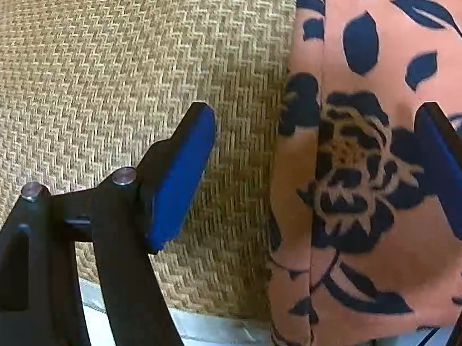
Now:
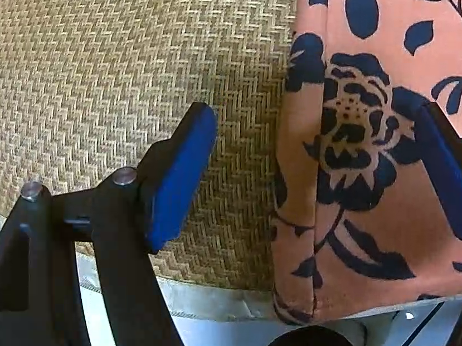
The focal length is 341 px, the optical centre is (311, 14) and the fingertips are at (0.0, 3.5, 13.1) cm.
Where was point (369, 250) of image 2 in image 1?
[365, 290]
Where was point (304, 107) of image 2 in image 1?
[297, 152]
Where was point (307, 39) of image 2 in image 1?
[301, 79]
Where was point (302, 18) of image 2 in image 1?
[296, 55]
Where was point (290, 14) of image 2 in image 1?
[284, 47]
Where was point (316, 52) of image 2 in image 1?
[310, 93]
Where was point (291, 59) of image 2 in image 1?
[285, 100]
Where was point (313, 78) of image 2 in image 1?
[307, 122]
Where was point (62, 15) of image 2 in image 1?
[56, 42]
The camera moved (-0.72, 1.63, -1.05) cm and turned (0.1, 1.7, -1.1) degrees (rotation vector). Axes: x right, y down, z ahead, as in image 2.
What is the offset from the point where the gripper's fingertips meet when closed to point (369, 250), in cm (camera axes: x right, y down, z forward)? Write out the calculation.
In image 1: (365, 290)
Lens distortion: too large to triangulate
Depth by eye ≈ 11.8 cm
Right of the camera ≈ 2.4 cm
Down from the camera ≈ 10.0 cm
Offset = (right, down, depth) - fingertips = (2.4, 10.0, 11.8) - (0.0, 3.5, 13.1) = (2.4, 6.5, -1.3) cm
If I closed now, would that point be between the fingertips? no
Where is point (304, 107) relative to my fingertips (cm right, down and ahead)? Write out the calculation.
In image 1: (297, 152)
Lens distortion: too large to triangulate
Depth by eye ≈ 13.9 cm
Right of the camera = (x - centre x) · depth / focal length = (304 - 311) · 13.9 / 341 = -0.3 cm
Down from the camera = (y - centre y) · depth / focal length = (107 - 14) · 13.9 / 341 = 3.8 cm
Offset = (right, down, depth) - fingertips = (-0.3, 3.8, 13.9) - (0.0, 3.5, 13.1) = (-0.3, 0.3, 0.8) cm
If I closed now, would that point be between the fingertips? maybe
